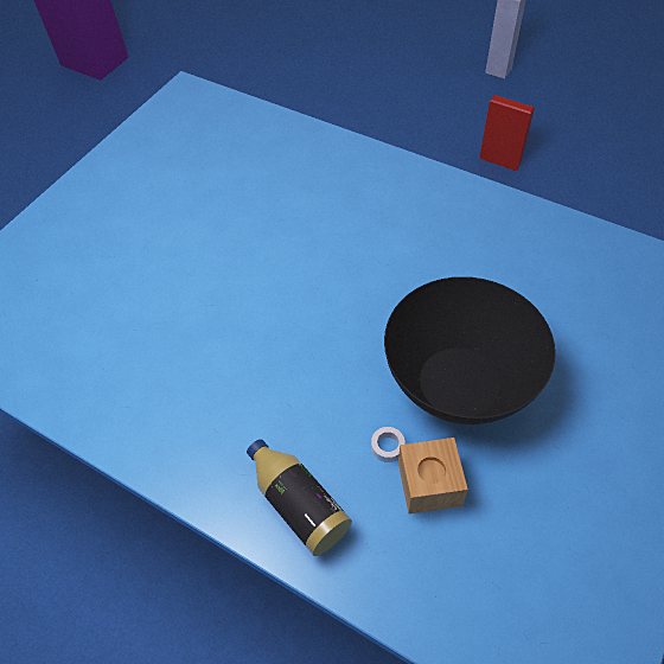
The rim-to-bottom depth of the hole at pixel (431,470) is 0.010m.
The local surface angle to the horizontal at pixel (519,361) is 57°.
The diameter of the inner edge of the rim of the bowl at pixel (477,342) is 0.240m.
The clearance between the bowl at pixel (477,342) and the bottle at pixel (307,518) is 0.173m.
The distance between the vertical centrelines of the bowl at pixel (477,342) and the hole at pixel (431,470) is 0.185m.
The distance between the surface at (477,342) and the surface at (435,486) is 0.282m.
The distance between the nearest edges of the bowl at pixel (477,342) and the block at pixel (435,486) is 0.020m.
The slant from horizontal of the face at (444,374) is 0°.
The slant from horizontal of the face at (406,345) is 59°.
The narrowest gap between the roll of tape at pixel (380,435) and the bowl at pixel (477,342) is 0.049m.
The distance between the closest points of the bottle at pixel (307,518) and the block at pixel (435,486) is 0.082m.
